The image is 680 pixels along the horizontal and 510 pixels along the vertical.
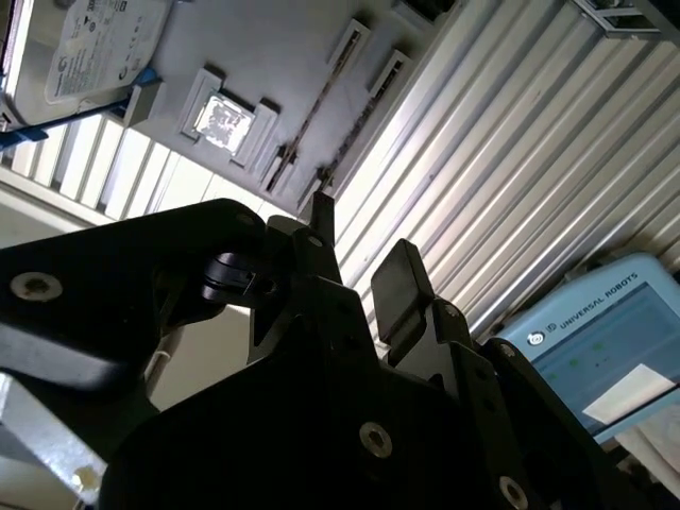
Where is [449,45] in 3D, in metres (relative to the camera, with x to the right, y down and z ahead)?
(0.083, -0.156, 0.312)

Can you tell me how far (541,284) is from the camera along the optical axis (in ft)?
1.369

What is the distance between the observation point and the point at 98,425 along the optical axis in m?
0.063

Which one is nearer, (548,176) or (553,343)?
(548,176)

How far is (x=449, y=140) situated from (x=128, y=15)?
0.798ft

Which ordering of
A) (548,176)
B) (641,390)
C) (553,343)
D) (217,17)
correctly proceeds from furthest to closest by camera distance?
(641,390), (553,343), (548,176), (217,17)

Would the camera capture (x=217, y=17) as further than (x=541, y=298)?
No

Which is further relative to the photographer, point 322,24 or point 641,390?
point 641,390

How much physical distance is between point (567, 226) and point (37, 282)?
1.361 ft

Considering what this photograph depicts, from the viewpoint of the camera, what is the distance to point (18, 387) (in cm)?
6.2

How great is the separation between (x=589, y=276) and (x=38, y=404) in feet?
1.356

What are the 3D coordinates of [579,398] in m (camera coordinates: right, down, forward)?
(0.261, 0.157, 0.451)

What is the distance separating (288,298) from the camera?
0.105 metres

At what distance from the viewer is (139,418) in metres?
0.066

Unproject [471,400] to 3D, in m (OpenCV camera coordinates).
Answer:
(0.026, 0.028, 0.081)

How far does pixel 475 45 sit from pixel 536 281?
0.230 meters

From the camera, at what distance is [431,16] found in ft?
0.976

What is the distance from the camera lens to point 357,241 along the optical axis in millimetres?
393

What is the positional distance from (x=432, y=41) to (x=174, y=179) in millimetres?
236

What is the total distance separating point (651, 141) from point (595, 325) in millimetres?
170

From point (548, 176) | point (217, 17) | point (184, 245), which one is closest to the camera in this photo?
point (184, 245)

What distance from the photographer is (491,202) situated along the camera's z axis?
374mm

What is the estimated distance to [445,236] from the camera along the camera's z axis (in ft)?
1.282
